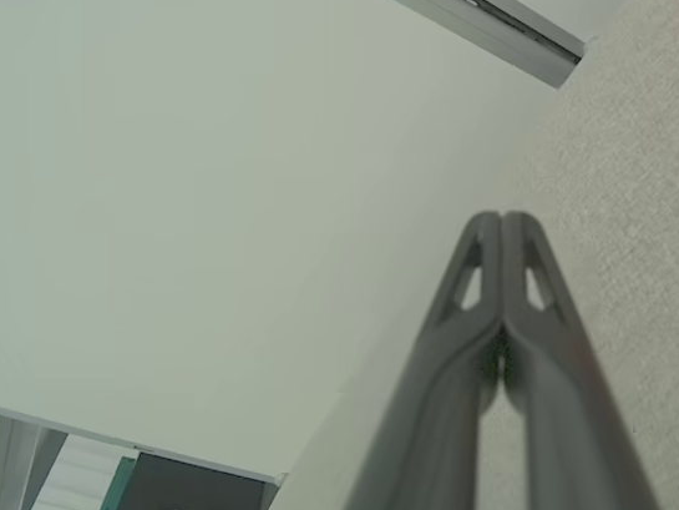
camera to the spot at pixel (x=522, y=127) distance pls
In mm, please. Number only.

716

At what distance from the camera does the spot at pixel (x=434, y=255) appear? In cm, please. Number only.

87.6

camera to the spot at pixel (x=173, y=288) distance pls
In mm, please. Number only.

984

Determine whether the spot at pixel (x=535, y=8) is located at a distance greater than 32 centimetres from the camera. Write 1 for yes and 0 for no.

1

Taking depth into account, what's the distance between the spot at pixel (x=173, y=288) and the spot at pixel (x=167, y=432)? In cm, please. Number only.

36.8

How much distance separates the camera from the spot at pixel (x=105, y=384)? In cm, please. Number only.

115.6

